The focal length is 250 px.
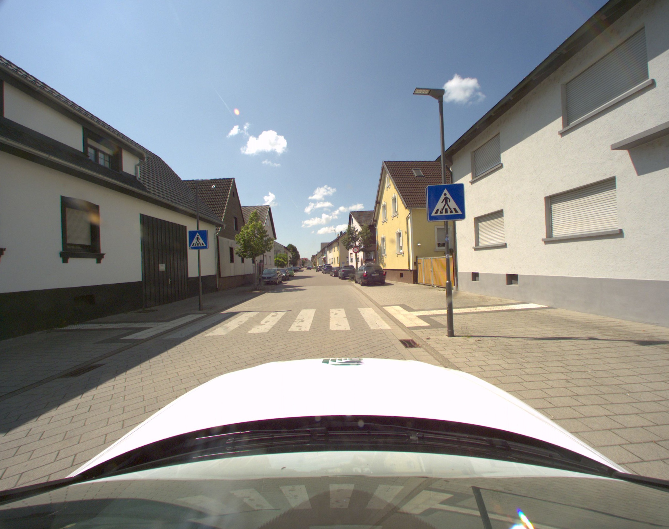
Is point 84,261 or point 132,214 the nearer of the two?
point 84,261

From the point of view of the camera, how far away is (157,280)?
1153 centimetres

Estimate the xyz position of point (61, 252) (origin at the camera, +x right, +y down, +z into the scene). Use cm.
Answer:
(-815, -31, 733)

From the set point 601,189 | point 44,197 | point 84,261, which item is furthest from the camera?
point 84,261

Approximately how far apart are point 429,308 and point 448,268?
6018 millimetres

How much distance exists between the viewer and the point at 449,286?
13.4m

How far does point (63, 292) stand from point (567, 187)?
1463 centimetres

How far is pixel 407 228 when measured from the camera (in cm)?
1748

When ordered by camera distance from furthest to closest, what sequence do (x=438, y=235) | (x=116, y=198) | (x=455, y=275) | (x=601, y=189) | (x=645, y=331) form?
(x=438, y=235) → (x=455, y=275) → (x=116, y=198) → (x=601, y=189) → (x=645, y=331)

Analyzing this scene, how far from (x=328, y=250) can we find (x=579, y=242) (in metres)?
61.6

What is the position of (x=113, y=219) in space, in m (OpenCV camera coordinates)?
(-8.28, -1.59, 9.17)

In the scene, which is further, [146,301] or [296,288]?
[296,288]

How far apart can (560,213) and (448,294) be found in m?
5.11

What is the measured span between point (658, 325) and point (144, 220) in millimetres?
16104

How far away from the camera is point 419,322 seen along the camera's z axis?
6248mm

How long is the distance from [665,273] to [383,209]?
60.5ft

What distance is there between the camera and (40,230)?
22.4ft

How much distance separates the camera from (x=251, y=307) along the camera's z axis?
10.4 metres

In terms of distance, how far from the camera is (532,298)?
8.11 m

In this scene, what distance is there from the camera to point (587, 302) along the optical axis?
6415 mm

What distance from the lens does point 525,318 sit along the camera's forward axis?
623 centimetres

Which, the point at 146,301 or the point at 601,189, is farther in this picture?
the point at 146,301

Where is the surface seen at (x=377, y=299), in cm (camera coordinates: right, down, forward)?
(169, 156, 1088)
